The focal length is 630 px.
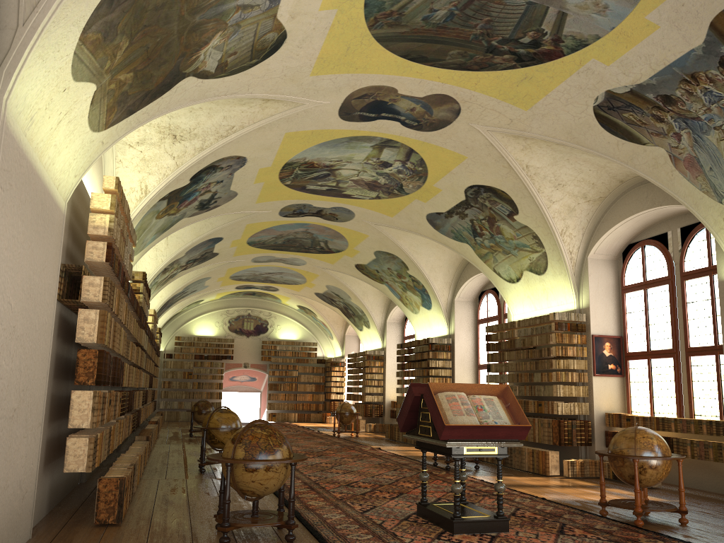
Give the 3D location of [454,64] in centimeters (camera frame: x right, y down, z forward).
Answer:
(162, -383, 1094)

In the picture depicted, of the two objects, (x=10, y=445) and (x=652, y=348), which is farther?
(x=652, y=348)

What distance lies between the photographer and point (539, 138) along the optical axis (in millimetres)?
12722

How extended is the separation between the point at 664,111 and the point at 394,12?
487 cm

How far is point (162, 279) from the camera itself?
2227cm

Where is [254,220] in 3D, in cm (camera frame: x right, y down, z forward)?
(-349, -205, 2041)

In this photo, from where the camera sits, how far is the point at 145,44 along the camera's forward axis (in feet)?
24.0

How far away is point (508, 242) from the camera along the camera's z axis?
17023mm

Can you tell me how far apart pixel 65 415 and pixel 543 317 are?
11.0 m

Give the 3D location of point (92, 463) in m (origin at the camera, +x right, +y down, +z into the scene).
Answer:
(-3.63, 2.42, 8.46)

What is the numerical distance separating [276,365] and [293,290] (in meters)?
5.88

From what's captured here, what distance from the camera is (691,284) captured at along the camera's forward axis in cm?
1348

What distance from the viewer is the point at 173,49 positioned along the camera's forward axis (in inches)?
312

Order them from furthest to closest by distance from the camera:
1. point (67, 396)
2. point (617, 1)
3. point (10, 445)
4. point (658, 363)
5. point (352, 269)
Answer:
point (352, 269) > point (658, 363) > point (67, 396) > point (617, 1) > point (10, 445)

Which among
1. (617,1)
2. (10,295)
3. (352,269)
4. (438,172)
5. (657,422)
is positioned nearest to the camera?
(10,295)

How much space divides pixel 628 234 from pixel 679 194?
3.51 metres

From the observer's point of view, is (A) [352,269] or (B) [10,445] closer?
(B) [10,445]

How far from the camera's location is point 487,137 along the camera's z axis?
13314 mm

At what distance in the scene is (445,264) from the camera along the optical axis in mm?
22276

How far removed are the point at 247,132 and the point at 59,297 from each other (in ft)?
17.6

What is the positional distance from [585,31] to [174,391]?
3152 centimetres

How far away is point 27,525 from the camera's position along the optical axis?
7369 mm

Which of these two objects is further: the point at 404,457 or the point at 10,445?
the point at 404,457
